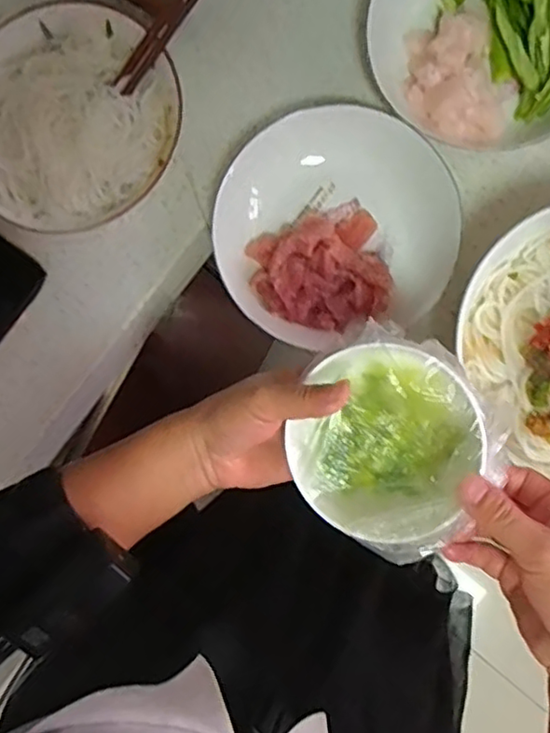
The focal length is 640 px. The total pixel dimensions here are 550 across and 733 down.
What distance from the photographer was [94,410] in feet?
1.970

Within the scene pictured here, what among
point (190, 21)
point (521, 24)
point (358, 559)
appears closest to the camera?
point (521, 24)

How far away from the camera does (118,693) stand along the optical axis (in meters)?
0.347

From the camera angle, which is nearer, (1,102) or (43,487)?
(43,487)

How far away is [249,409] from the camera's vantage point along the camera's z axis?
1.151 feet

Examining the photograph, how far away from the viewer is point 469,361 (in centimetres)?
44.2

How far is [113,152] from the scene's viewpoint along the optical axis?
1.618 feet

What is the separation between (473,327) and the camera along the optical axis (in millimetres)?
447

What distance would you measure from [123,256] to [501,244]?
0.305m

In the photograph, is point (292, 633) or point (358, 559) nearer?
point (292, 633)

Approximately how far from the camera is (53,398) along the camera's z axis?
0.530m

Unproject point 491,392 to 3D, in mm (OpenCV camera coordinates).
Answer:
(153, 19, 440)

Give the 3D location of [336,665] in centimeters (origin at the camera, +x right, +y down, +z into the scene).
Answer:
(4.5, 21.5, 44.5)

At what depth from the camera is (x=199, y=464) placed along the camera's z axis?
0.370 meters

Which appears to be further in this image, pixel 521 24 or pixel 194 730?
pixel 521 24

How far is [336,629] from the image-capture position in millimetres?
494

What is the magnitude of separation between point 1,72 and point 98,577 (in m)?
0.401

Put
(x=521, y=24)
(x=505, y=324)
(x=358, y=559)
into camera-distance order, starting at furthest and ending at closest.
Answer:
(x=358, y=559), (x=521, y=24), (x=505, y=324)

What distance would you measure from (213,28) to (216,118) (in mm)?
79

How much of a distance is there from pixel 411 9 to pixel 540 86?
0.115m

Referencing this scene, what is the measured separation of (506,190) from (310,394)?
27.4cm

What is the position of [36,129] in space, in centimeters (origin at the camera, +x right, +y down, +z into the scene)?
(-17.7, -17.6, 49.7)

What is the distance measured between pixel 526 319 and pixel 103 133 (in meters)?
0.338
